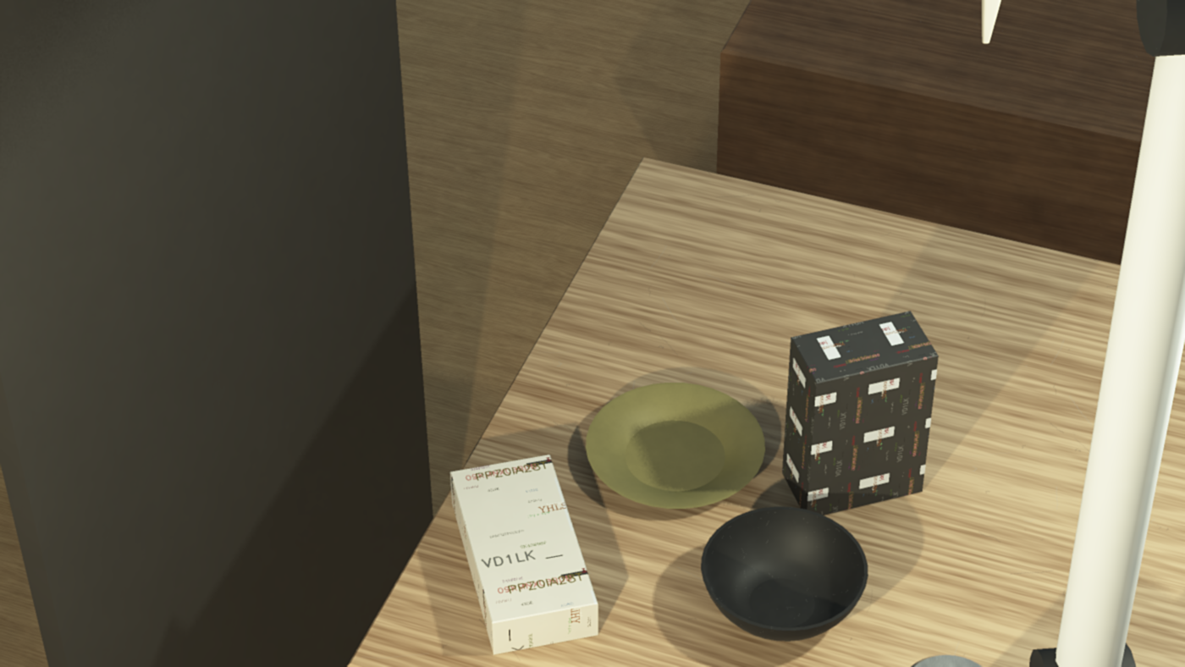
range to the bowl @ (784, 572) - 202 cm
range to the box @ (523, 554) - 199 cm
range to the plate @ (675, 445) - 213 cm
